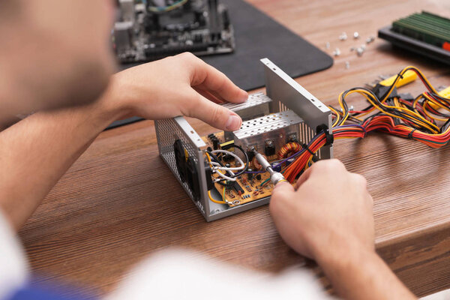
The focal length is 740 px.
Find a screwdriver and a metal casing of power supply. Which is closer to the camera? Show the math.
Screwdriver: pixel (268, 168), depth ≈ 65.6 cm
Metal casing of power supply: pixel (276, 103), depth ≈ 73.5 cm
Depths: 65.6 < 73.5
Closer: screwdriver
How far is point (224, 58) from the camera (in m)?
0.987
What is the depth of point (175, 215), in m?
0.664
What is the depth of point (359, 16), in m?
1.057
